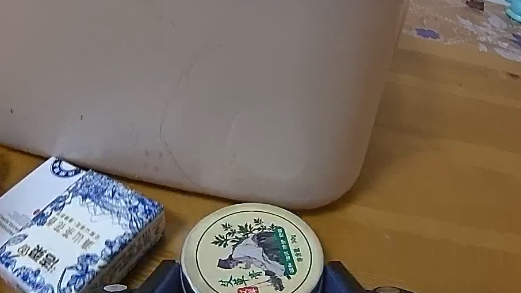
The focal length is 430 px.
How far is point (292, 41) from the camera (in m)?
0.130
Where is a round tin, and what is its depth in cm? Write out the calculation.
Pixel: (251, 261)
Edges: (180, 258), (320, 278)
Span in the image = √((320 − 180)² + (278 − 258)²) = 141 px
Real span ≈ 4.6 cm
Depth = focal length × real span / span in the image = 430 × 4.6 / 141 = 14.0 cm
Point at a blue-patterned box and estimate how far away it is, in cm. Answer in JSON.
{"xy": [91, 235], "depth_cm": 15.9}
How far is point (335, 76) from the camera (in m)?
0.141
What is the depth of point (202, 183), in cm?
19.1
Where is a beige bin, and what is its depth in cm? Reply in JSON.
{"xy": [187, 42], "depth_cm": 13.8}
